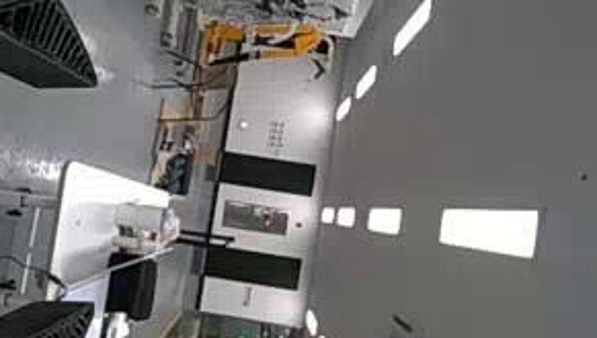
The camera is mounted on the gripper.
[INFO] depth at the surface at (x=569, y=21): 2.6 m.
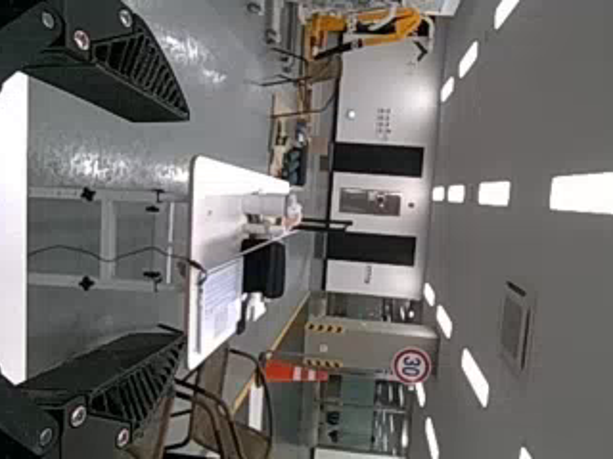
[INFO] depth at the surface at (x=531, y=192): 3.8 m.
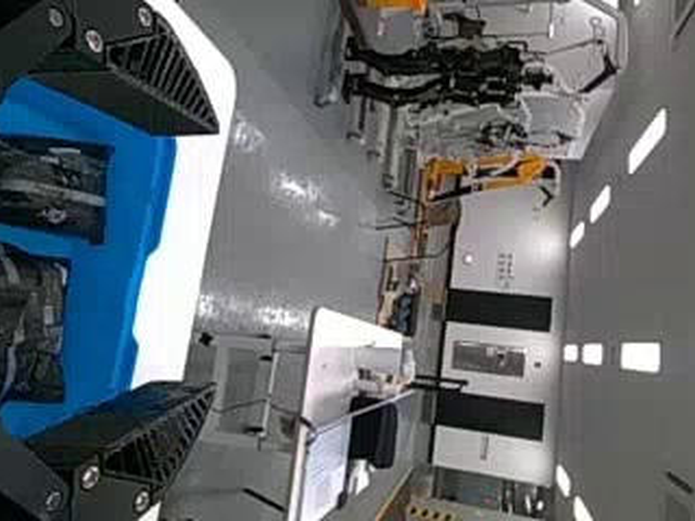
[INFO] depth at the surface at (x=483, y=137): 4.2 m.
